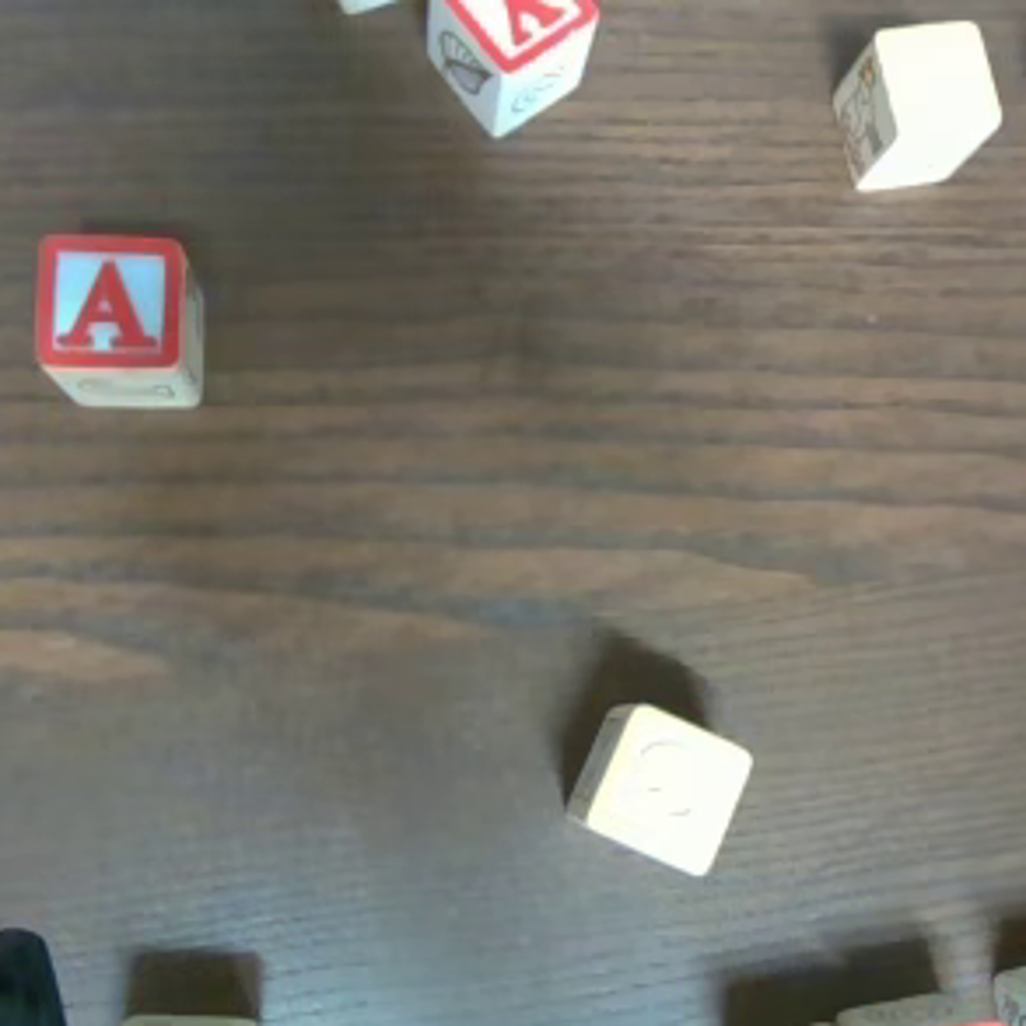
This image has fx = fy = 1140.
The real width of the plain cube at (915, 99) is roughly 39 millimeters.
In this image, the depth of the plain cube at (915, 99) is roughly 288 millimeters.
